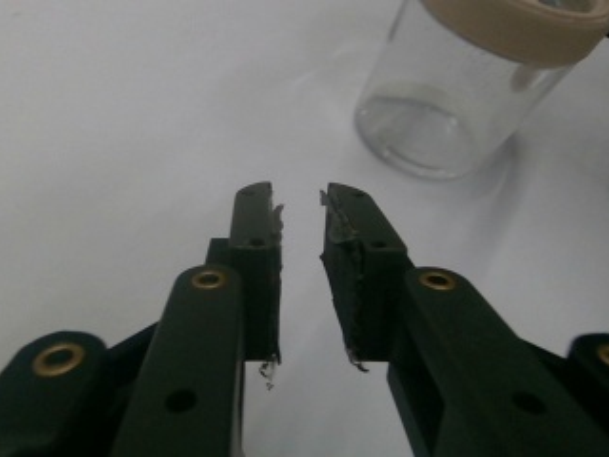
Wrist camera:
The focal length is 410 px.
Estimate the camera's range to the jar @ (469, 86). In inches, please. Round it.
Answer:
The depth is 7 in.
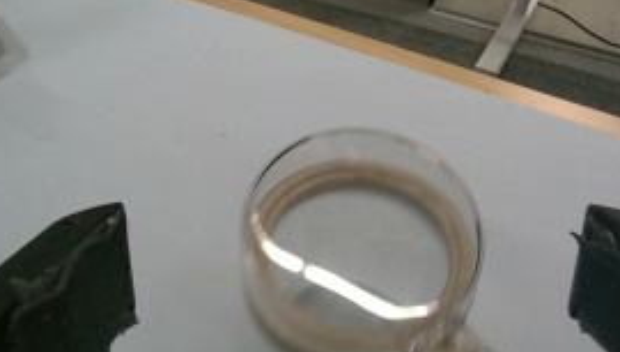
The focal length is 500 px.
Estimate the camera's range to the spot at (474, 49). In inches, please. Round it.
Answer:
The depth is 61 in.
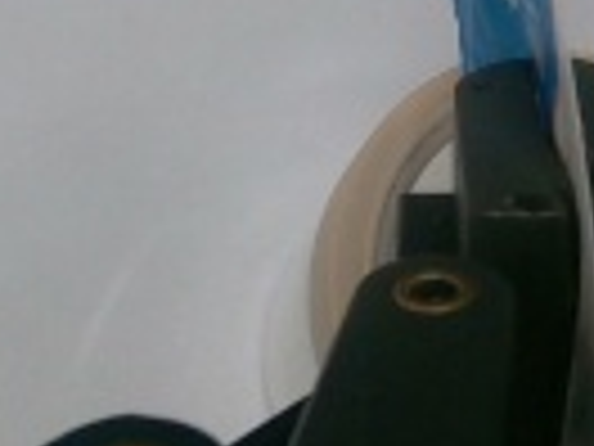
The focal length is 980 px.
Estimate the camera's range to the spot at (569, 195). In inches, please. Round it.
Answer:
The depth is 3 in.
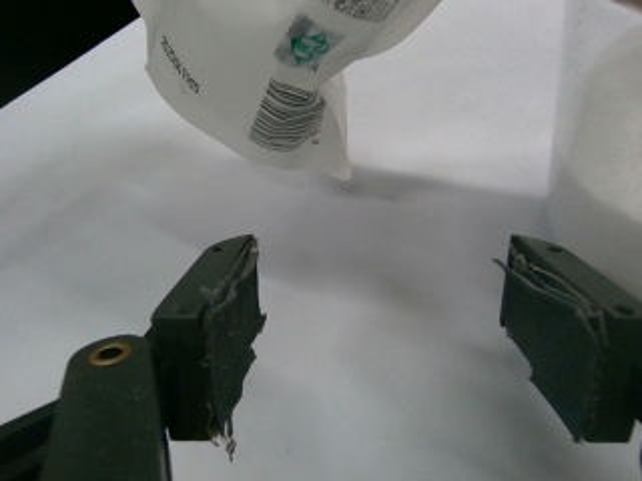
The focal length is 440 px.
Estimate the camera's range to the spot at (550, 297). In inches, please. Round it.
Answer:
The depth is 3 in.
